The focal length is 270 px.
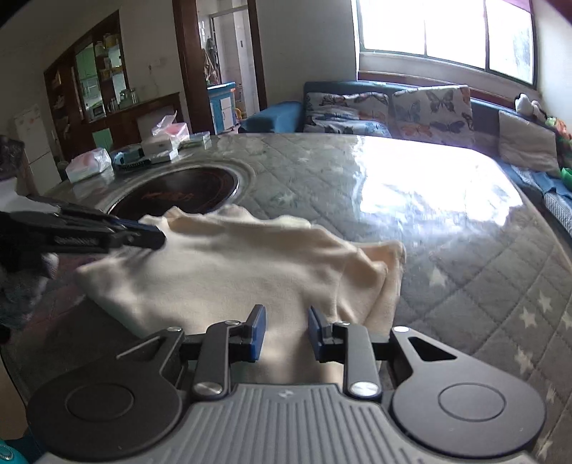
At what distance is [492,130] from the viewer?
143.2 centimetres

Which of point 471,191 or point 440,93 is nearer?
point 471,191

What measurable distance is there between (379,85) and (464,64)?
129.6 cm

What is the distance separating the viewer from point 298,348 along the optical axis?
138mm

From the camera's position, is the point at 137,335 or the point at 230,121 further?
the point at 230,121

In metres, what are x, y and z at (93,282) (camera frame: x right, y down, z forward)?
(-0.180, 0.033, 0.199)

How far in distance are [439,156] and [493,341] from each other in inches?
16.64

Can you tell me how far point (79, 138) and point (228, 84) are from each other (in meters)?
2.523

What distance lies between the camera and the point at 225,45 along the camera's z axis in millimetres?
3424

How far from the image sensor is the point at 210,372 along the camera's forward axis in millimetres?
63

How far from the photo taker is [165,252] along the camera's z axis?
232 millimetres

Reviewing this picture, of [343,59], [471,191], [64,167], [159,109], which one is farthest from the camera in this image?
[64,167]

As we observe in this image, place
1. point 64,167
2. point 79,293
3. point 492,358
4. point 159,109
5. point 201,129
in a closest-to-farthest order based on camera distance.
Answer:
point 492,358, point 79,293, point 159,109, point 201,129, point 64,167

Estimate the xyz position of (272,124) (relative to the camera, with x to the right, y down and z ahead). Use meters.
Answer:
(-0.078, -0.693, 1.391)

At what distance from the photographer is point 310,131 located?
66.17 inches

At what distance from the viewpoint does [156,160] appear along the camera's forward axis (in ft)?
1.785

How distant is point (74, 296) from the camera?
22.5 centimetres

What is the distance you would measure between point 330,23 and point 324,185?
2.048m

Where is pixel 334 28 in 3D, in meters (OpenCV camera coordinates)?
(0.380, -1.716, 1.532)

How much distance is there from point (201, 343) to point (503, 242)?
326 millimetres

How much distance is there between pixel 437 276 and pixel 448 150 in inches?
16.83

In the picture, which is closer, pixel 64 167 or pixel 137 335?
pixel 137 335

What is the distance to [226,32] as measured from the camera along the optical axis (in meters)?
3.262
